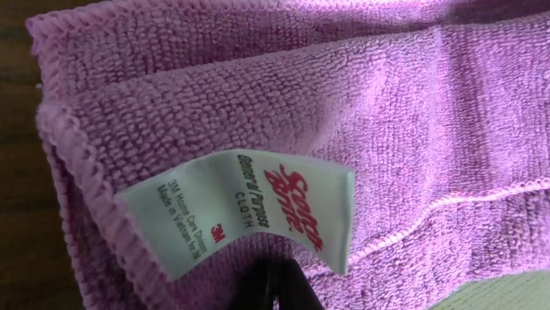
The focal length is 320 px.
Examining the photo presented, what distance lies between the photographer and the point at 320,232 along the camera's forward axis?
0.233ft

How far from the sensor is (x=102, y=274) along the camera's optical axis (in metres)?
0.07

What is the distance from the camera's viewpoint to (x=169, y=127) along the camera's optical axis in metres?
0.07

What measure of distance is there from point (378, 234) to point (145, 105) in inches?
3.45

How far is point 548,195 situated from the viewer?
14.6cm

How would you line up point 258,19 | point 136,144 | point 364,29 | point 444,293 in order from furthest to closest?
point 444,293 > point 364,29 > point 258,19 > point 136,144

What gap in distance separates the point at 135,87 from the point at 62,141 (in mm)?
19

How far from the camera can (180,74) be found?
0.255 ft

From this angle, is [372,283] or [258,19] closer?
[258,19]

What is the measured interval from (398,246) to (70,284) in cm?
10.5

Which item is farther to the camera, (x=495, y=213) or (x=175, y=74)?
(x=495, y=213)

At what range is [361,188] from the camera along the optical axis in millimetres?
108

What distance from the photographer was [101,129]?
0.07 metres

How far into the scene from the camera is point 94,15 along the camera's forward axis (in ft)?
0.23

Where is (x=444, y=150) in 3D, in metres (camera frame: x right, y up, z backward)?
(0.068, 0.002, -0.128)

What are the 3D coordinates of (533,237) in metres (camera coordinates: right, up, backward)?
(0.120, -0.038, -0.146)

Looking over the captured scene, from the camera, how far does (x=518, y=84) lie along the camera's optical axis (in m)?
0.14

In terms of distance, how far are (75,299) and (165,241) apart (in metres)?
0.03

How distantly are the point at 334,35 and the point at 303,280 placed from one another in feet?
0.25

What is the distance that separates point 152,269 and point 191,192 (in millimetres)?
19

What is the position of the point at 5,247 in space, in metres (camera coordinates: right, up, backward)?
(-0.057, -0.019, -0.066)

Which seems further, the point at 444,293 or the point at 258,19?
the point at 444,293

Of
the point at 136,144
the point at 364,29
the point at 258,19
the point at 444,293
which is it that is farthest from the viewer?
the point at 444,293
